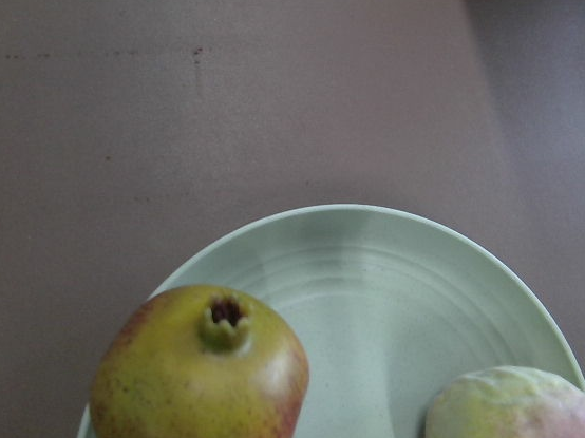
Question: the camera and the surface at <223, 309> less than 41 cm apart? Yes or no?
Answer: yes

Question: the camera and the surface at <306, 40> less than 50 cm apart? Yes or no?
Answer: yes

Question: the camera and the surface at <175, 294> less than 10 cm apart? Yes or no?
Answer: no

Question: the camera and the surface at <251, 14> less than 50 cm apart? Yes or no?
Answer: yes

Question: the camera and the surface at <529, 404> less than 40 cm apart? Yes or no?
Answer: yes

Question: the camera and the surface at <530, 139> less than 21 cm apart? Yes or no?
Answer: no

